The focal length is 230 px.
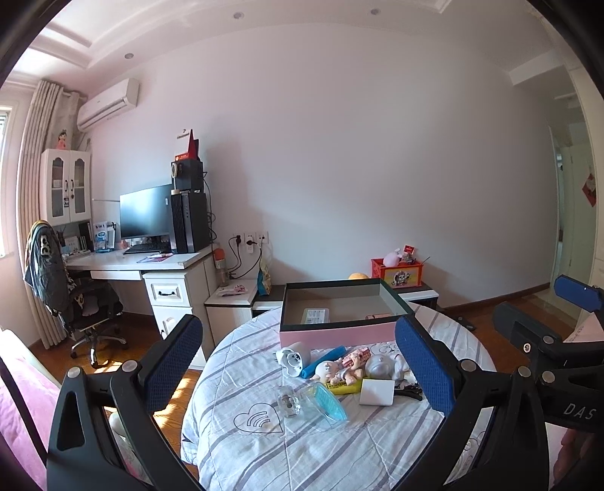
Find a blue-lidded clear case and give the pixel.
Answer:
(327, 403)

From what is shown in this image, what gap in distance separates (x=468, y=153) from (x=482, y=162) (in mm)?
175

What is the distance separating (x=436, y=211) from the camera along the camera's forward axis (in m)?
1.51

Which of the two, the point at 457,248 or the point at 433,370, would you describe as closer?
the point at 433,370

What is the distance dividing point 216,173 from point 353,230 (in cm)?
103.7

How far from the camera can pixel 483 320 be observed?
1.45m

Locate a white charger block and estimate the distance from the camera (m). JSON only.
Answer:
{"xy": [376, 392], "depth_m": 0.266}

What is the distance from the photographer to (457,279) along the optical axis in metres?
1.60

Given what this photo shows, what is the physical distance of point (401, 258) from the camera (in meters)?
1.47

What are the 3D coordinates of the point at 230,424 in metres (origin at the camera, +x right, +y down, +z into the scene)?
(-0.091, 0.237, 0.239)

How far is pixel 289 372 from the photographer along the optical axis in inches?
13.92

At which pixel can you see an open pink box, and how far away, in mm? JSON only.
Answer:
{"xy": [339, 335], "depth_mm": 416}

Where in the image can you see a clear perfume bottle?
(288, 405)

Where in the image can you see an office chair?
(83, 302)

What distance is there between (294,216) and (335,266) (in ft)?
1.45

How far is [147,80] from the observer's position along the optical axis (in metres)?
1.35

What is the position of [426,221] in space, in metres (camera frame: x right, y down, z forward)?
(0.958, -0.203, 1.528)

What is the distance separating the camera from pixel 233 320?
129.2 cm

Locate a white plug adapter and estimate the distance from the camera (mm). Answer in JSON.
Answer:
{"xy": [293, 361], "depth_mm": 364}

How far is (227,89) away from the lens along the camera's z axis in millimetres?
1387

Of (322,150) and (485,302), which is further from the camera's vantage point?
(485,302)

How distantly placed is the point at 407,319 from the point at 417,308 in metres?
0.52

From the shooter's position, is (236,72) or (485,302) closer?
(236,72)
